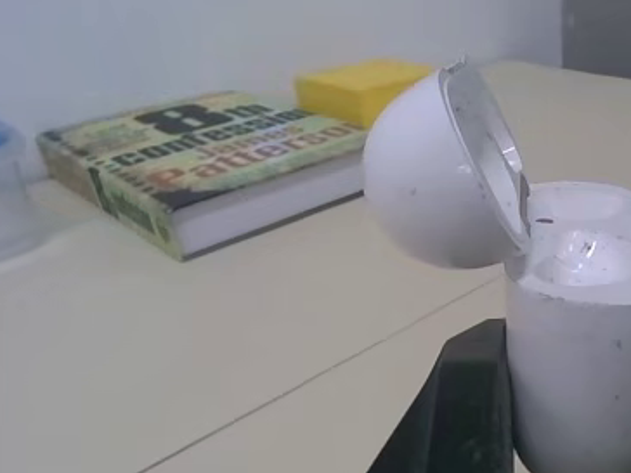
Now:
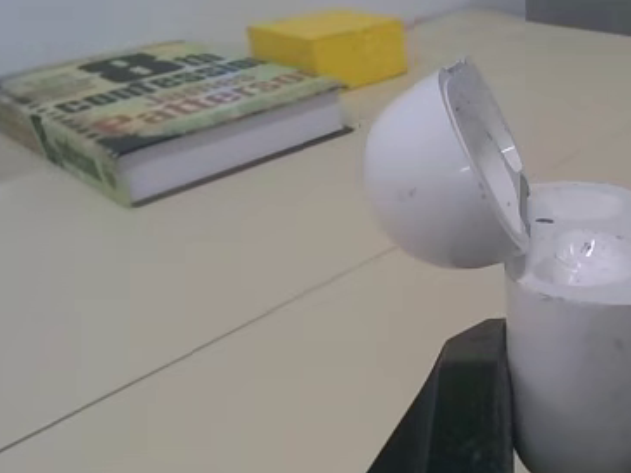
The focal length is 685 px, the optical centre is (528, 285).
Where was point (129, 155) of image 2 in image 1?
[182, 209]
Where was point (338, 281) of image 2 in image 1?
[388, 342]
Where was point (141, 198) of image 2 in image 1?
[192, 251]
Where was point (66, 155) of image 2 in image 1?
[121, 206]
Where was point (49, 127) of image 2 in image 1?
[106, 180]
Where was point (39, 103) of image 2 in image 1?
[96, 155]
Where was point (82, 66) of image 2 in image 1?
[138, 117]
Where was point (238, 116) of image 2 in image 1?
[287, 171]
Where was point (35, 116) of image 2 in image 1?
[93, 169]
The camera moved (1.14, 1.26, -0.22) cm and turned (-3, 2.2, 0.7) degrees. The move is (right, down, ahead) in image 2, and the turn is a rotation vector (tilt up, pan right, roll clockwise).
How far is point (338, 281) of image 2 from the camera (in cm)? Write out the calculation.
Same point in image 1: (388, 342)
Lens distortion: small
Corrected for the turn = (388, 342) rotated by (3, -2.2, -0.7) degrees = (361, 308)
Parallax in y = 308 − 281 = 27 px
Pixels from centre = 308 − 285 = 23 px
Depth = (focal length × move down − pixels from centre × move ahead) / parallax = (685 × 1.26 − 23 × (-0.22)) / 27 = (863.1 − (-5.06)) / 27 = 868.16 / 27 = 32.2 cm
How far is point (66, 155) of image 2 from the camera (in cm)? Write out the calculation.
Same point in image 1: (121, 206)
Lens distortion: too large to triangulate
Depth ≈ 42.8 cm
